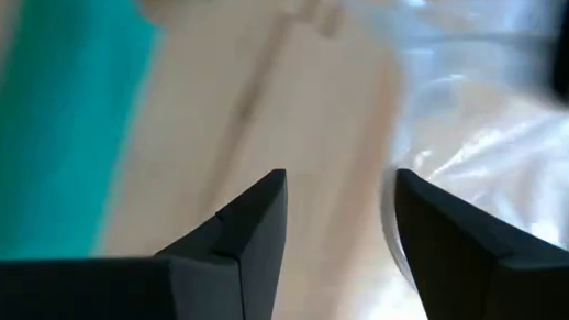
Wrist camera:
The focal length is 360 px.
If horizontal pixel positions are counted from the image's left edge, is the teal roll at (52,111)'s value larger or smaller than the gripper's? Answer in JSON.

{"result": "smaller"}

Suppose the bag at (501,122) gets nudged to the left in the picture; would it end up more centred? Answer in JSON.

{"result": "yes"}

